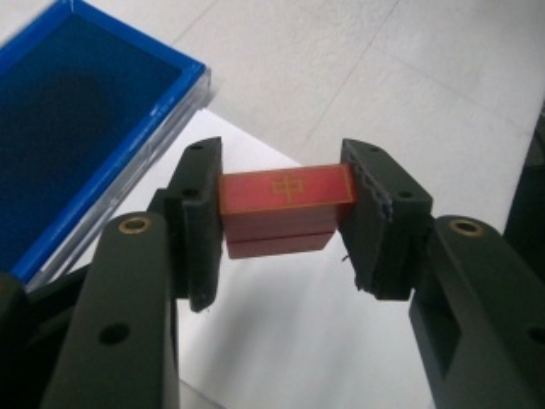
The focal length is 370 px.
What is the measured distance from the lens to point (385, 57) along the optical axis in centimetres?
22.3

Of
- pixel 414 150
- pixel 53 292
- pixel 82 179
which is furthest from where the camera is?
pixel 414 150

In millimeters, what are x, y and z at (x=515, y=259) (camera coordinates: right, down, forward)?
(45, 10, 71)

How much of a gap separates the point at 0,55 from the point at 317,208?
162mm

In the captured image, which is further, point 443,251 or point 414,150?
point 414,150

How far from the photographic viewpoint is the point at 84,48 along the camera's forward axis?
173 millimetres

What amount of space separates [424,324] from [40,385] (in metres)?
0.075

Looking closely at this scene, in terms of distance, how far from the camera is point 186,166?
94 mm

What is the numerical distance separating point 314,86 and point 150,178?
10.2cm

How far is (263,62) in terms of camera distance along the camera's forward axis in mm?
206

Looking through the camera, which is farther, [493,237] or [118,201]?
[118,201]

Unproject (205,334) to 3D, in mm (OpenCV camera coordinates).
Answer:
(-26, 51, 144)

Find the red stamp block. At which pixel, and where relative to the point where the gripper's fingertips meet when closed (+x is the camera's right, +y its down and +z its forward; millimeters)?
(286, 207), offset (4, 5, -11)

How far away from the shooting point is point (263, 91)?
19.7 centimetres

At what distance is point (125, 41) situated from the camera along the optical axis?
0.586ft

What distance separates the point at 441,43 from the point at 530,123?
0.071 m

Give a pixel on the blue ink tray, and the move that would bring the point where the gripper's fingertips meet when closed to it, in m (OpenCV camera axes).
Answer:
[22,154], offset (-0.103, -0.016, 0.040)

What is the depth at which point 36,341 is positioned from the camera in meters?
0.061

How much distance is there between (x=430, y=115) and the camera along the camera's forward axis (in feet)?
0.691

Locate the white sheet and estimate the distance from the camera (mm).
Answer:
(295, 333), 150 mm
